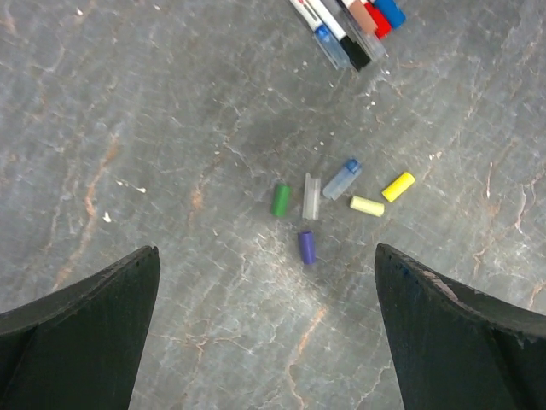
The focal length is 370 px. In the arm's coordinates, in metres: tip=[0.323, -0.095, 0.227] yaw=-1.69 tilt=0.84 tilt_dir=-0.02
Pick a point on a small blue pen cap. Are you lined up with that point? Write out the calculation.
Small blue pen cap: pixel (305, 237)
Going straight down, the gripper lands at: (291, 215)
Gap right in the image ≈ 0.014 m
Gap up in the image ≈ -0.021 m
Image right, in the arm's axes = (cos(yaw), sin(yaw)) = (cos(-1.69), sin(-1.69)) = (-0.119, -0.993)
Image up, in the arm's axes = (-sin(yaw), cos(yaw)) = (0.993, -0.119)
Move = gap right · image right + gap up · image up = 0.014 · (-0.119, -0.993) + (-0.021) · (0.993, -0.119) = (-0.023, -0.011) m
Target = tip + move = (0.323, -0.095) + (-0.023, -0.011) = (0.300, -0.106) m
Length of the move = √((-0.023)² + (-0.011)²) = 0.025 m
Lined up (within 0.02 m)? 0.025 ≥ 0.02, so no
